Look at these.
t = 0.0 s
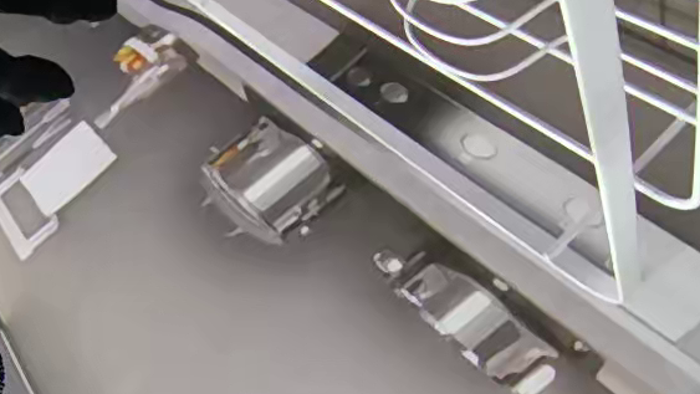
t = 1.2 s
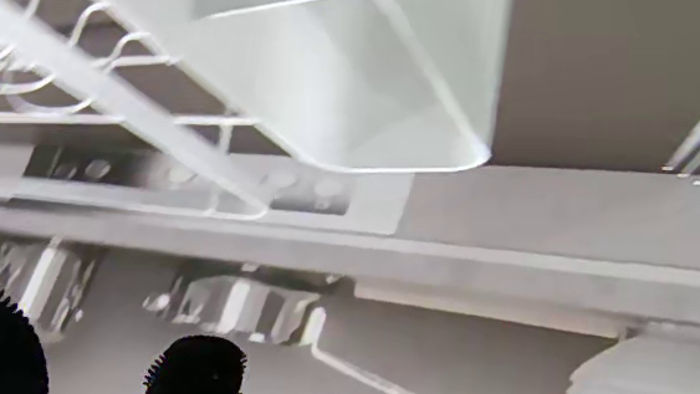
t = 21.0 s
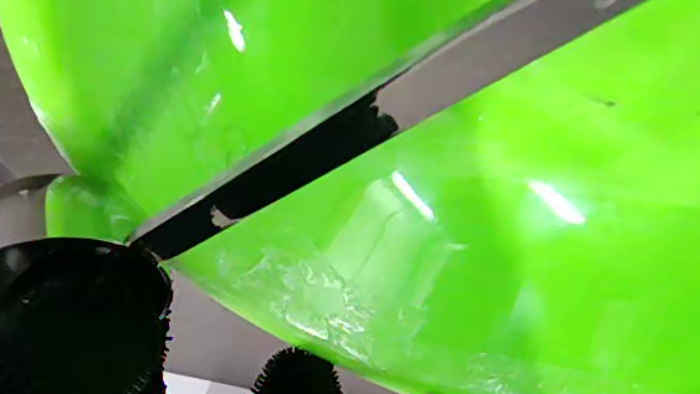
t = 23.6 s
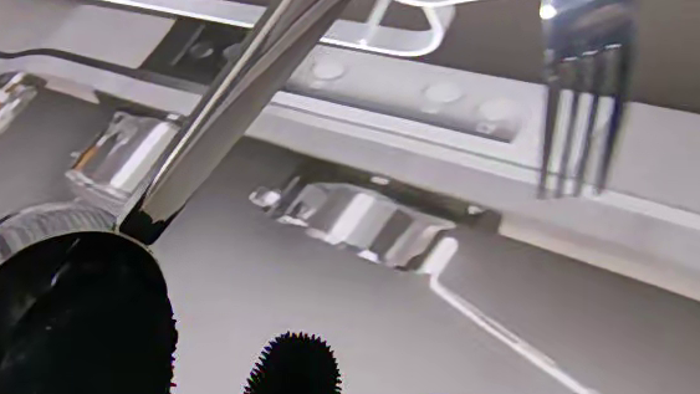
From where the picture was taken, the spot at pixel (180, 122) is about 57.6cm away.
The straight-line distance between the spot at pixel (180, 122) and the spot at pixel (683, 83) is 35.5cm.
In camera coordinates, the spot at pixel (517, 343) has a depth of 37.1cm.
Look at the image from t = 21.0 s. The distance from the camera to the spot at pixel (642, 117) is 14.1cm.
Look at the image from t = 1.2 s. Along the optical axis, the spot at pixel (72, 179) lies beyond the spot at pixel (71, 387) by 12.8cm.
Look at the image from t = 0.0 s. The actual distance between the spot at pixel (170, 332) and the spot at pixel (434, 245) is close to 22.5cm.
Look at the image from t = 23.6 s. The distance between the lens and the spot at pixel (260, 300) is 44.0cm.
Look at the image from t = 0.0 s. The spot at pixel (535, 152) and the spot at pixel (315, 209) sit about 17.4cm from each other.
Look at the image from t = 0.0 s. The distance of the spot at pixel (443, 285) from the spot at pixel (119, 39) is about 54.0cm.
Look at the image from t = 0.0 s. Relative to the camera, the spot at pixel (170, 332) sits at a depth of 55.1cm.
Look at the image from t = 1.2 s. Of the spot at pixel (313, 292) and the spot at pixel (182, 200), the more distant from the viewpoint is the spot at pixel (182, 200).
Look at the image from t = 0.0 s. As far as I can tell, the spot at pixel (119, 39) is 83.7cm from the camera.
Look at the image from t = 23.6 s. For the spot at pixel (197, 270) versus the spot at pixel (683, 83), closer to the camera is the spot at pixel (683, 83).
